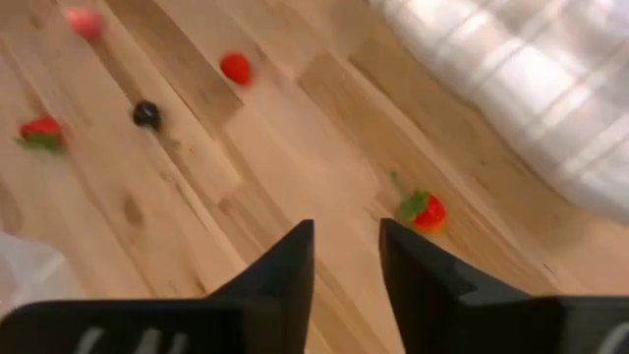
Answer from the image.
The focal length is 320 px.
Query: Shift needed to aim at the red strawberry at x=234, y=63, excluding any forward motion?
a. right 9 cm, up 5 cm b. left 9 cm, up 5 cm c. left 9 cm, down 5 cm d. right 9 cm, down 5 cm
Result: b. left 9 cm, up 5 cm
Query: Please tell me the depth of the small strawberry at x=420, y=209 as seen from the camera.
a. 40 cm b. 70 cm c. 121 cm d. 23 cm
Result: d. 23 cm
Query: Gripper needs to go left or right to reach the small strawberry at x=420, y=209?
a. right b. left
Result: a. right
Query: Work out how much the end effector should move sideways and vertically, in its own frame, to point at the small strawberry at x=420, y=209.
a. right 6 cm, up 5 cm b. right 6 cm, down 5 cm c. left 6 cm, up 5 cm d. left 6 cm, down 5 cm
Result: b. right 6 cm, down 5 cm
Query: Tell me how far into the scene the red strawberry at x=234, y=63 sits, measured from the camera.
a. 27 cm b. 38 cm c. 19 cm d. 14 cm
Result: a. 27 cm
